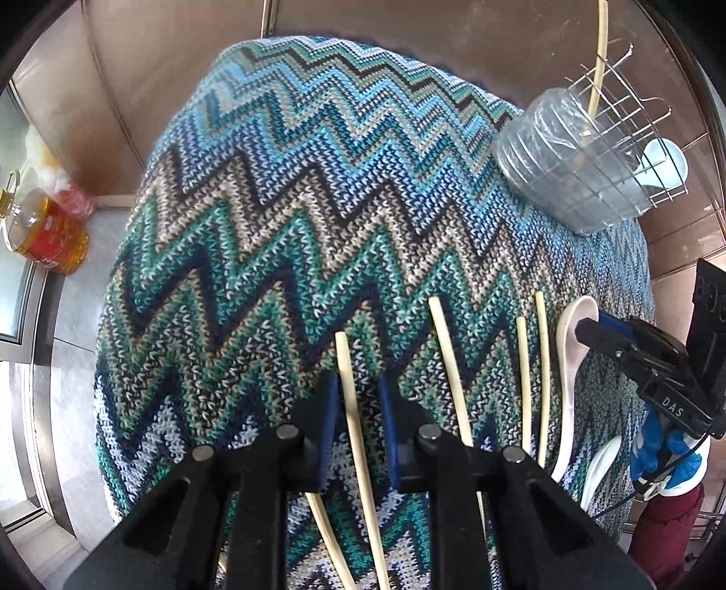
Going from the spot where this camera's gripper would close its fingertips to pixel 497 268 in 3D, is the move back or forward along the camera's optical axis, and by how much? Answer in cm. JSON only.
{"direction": "forward", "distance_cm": 2.8}

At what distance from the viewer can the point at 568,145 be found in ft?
0.391

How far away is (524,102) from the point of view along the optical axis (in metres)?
0.231

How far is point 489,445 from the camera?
0.441 feet

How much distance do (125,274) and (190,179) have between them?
58mm

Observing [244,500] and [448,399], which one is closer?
[244,500]

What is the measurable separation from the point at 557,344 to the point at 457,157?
0.150 m

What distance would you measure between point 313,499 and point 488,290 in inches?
5.79

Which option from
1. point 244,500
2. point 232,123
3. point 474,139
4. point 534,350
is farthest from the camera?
point 474,139

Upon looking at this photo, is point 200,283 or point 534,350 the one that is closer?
point 200,283

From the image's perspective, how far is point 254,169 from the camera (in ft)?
0.418

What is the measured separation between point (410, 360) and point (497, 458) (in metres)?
0.071

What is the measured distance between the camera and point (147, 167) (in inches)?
4.26

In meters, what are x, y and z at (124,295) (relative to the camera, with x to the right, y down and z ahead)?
(-0.111, -0.005, 0.097)

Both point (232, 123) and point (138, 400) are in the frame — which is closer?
point (138, 400)

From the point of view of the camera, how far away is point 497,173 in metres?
0.181

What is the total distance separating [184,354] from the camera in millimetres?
106

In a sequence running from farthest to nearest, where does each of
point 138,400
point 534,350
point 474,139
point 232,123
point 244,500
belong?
point 474,139 > point 534,350 > point 232,123 > point 138,400 > point 244,500

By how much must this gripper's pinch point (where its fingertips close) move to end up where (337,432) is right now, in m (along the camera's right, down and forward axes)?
(-0.010, 0.023, -0.013)

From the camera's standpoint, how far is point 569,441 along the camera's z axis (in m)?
0.143

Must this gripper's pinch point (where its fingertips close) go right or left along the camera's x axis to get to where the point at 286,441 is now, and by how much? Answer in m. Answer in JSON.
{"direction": "left", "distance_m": 0.021}

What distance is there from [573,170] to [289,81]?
21.3 centimetres

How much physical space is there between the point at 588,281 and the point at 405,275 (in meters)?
0.191

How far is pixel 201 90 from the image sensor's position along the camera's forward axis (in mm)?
128

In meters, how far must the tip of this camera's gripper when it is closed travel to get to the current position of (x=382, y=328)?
0.026

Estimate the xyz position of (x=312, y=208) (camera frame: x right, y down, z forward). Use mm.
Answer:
(-24, -49, 134)

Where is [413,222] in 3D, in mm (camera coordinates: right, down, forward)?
(30, -46, 148)
